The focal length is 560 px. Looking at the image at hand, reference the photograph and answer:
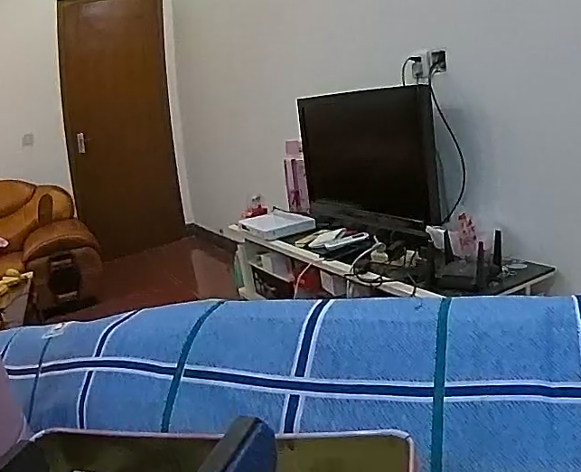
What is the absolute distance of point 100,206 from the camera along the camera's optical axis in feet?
14.031

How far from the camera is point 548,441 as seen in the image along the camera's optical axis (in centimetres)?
23.1

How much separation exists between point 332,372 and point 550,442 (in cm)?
12.2

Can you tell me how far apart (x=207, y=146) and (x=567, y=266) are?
9.607 ft

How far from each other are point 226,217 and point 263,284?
4.644ft

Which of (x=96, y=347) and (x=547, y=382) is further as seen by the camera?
(x=96, y=347)

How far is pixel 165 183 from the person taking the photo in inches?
177.58

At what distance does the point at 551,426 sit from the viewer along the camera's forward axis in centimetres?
23.5

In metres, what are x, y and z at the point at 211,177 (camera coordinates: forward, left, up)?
(3.897, 0.567, 0.406)

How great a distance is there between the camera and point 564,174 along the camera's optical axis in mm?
1362

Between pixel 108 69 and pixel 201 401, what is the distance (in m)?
4.351

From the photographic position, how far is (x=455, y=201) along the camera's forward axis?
176.2 cm

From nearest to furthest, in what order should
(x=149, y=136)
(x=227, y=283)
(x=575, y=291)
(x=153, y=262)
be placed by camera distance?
(x=575, y=291) → (x=227, y=283) → (x=153, y=262) → (x=149, y=136)

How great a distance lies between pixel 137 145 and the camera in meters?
4.360

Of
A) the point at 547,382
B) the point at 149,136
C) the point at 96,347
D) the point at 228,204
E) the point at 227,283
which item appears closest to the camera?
the point at 547,382

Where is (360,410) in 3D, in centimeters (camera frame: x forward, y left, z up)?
(27.8, -3.4, -9.0)

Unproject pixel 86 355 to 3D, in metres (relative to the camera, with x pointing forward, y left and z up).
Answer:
(0.374, 0.151, -0.080)

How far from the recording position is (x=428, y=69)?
1.745m

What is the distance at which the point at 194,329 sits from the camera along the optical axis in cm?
35.5

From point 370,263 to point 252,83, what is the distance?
1711mm

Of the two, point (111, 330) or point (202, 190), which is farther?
point (202, 190)

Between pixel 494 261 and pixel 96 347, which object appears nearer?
pixel 96 347

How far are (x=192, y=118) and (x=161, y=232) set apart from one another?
98.4 cm
